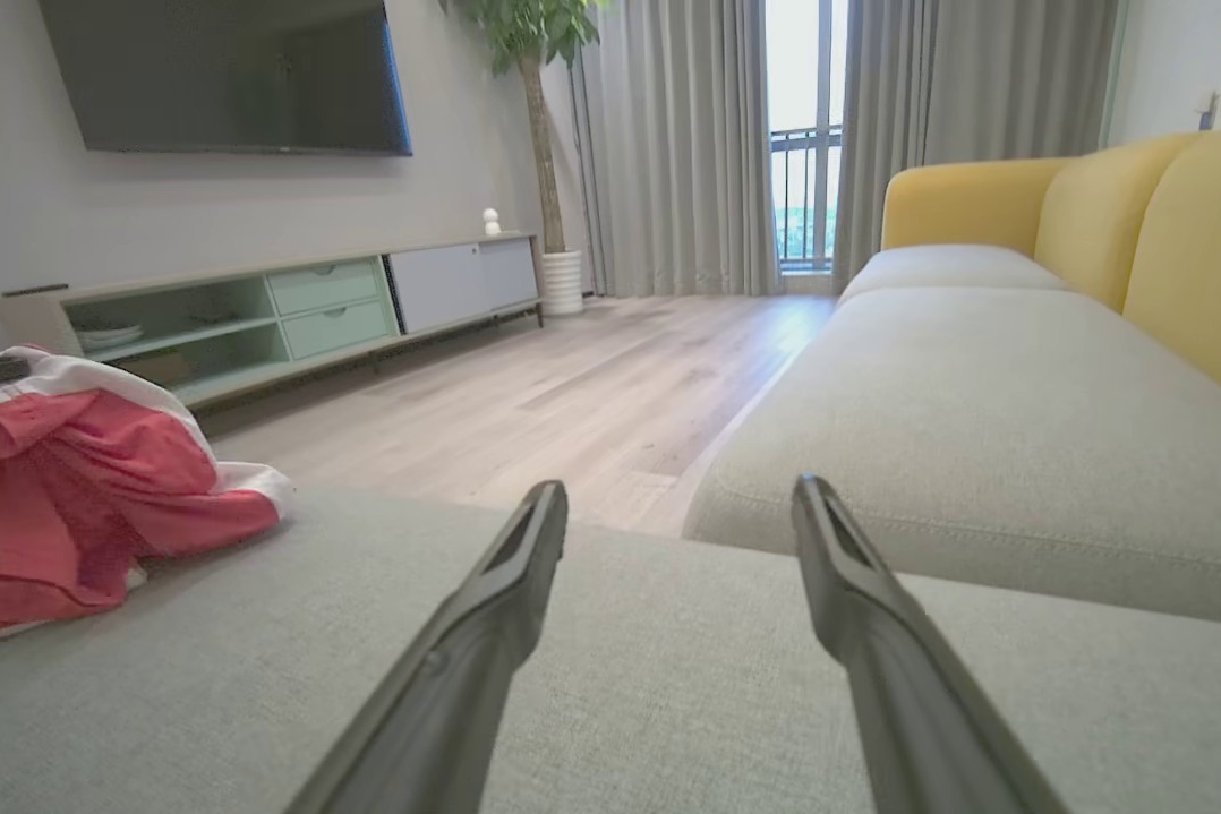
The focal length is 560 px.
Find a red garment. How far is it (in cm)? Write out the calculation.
Location: (90, 487)
Opposite edges: (66, 357), (125, 592)
Apparent size = sqrt((125 - 66)^2 + (592 - 357)^2) = 242 px
Real size: about 14.3 cm
Distance = focal length * real size / apparent size = 560 * 14.3 / 242 = 33.1 cm
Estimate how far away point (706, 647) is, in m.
0.26
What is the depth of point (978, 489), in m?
0.45
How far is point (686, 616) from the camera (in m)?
0.29
